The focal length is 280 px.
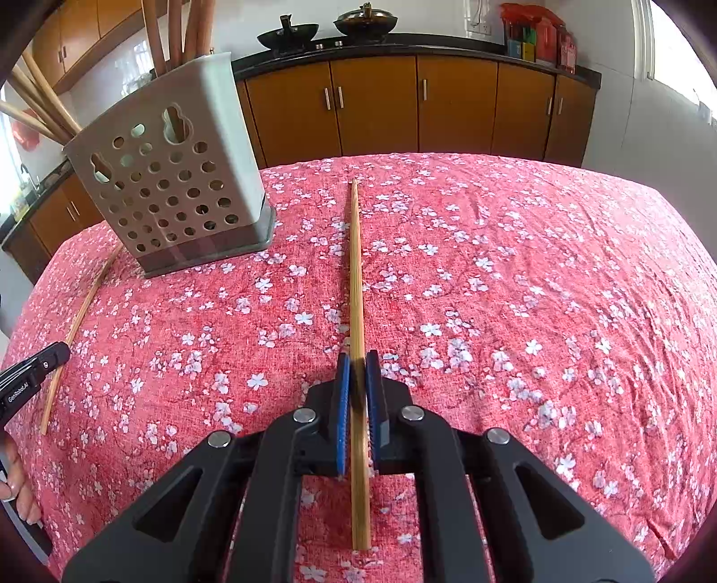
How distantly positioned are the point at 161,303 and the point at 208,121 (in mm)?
136

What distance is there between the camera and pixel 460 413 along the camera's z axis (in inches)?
4.38

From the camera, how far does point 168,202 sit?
0.499ft

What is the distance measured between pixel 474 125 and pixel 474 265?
4.468 ft

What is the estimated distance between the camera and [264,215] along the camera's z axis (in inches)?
7.72

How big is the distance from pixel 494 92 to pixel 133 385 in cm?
157.2

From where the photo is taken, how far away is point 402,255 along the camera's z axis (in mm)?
181

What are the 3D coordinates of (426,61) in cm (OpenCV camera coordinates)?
(30.3, -102.0, 88.2)

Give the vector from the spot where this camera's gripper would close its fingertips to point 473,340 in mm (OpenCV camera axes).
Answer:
(60, -11, 6)

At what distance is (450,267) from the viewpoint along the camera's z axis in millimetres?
171

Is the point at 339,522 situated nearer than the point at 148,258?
Yes

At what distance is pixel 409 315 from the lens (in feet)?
0.490

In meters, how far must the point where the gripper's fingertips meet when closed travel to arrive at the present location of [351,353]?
0.009

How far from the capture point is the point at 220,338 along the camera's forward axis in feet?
0.489

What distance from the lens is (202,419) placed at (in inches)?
4.59

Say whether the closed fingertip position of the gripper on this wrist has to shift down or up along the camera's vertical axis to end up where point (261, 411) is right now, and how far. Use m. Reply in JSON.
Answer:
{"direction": "down", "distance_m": 0.022}

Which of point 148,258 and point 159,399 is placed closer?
point 159,399

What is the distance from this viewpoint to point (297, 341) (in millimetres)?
144

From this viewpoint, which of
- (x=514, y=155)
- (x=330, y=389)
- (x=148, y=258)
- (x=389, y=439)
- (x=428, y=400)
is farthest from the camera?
(x=514, y=155)

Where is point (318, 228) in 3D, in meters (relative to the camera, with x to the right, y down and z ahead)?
(-0.030, -0.048, 0.208)

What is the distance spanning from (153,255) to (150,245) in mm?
11

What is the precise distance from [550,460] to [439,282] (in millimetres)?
120

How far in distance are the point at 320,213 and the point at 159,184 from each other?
0.131m

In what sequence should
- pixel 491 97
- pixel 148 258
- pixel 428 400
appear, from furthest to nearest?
pixel 491 97
pixel 148 258
pixel 428 400

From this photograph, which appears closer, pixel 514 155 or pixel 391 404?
pixel 391 404

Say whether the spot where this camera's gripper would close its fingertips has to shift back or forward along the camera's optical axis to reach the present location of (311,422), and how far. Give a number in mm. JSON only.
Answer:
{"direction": "back", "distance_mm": 60}

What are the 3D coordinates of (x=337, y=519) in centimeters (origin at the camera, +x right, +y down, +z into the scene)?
(-0.8, 9.4, 8.5)
